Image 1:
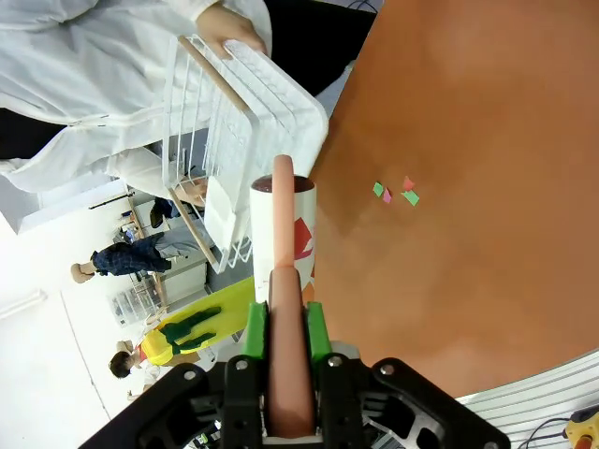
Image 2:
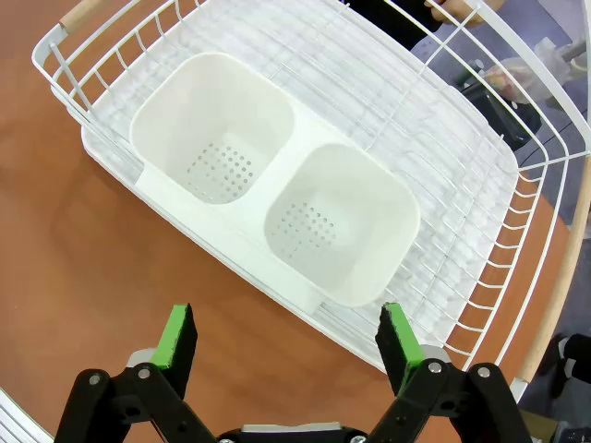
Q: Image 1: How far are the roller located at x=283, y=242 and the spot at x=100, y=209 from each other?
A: I get 501 cm.
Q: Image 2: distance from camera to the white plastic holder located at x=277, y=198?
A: 29 cm from the camera.
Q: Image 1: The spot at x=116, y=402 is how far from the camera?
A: The camera is 407 cm from the spot at x=116, y=402.
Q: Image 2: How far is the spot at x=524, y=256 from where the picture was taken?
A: Depth: 35 cm.
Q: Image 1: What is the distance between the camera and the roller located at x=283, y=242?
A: 20 cm, roughly.
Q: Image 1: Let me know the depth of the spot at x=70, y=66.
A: About 41 cm from the camera.
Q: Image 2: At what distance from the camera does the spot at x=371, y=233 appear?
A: 31 cm or so.
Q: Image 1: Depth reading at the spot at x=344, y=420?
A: Estimated at 10 cm.
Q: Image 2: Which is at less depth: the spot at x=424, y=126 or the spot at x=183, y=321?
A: The nearer one is the spot at x=183, y=321.
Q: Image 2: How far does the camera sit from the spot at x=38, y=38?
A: Maybe 28 cm.
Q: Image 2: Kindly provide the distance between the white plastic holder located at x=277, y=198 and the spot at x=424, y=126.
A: They're about 19 cm apart.
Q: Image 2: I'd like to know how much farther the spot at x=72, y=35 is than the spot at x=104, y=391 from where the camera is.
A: by 20 cm
